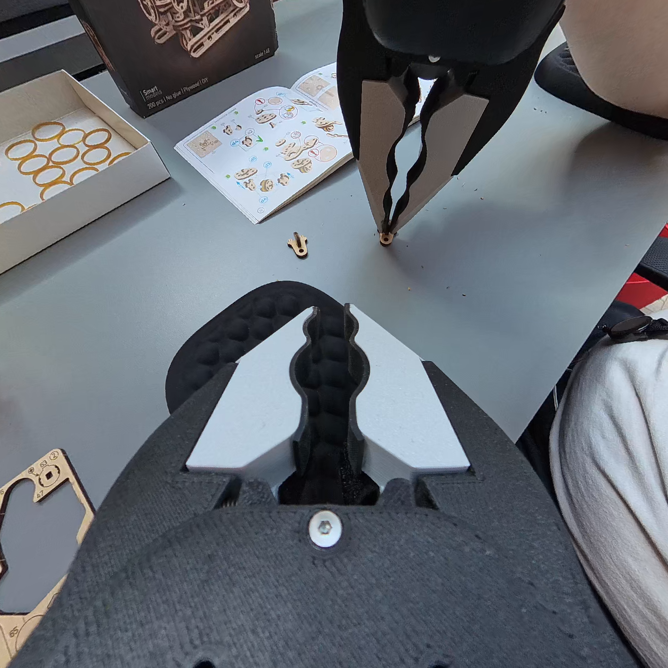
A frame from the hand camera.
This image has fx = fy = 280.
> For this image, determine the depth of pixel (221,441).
7.0 cm
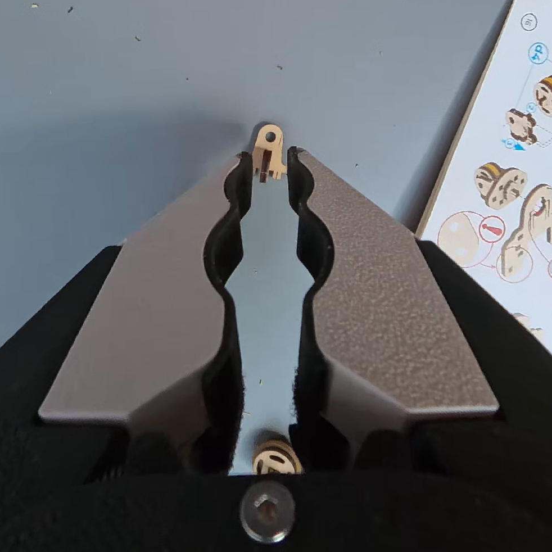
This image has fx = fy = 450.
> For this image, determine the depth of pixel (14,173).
17.1 cm
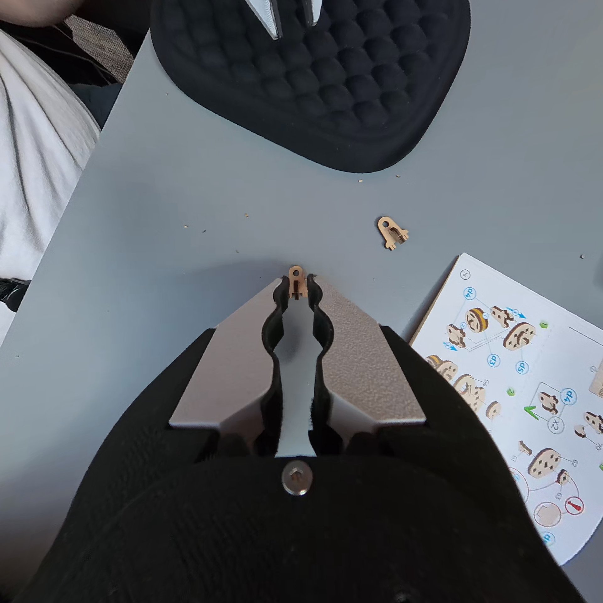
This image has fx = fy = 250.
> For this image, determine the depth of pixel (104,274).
17.3 cm
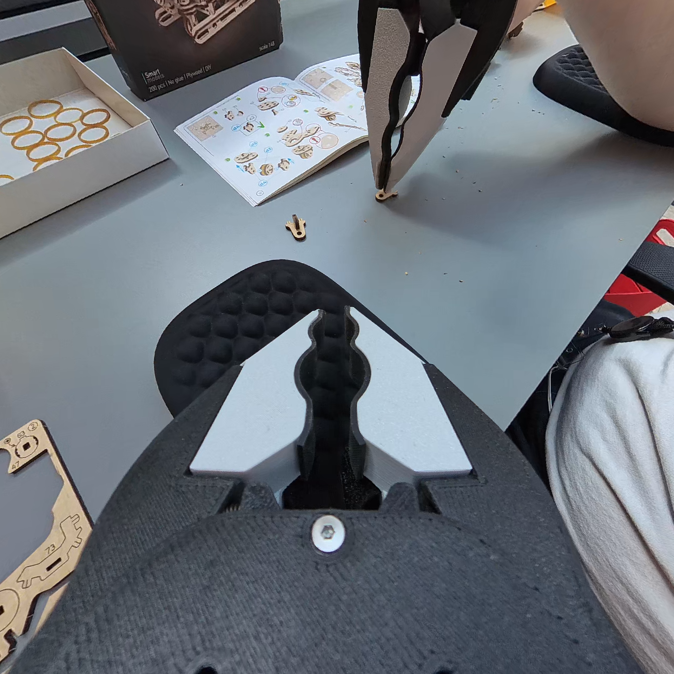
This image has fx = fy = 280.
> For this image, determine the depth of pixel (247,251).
22.1 cm
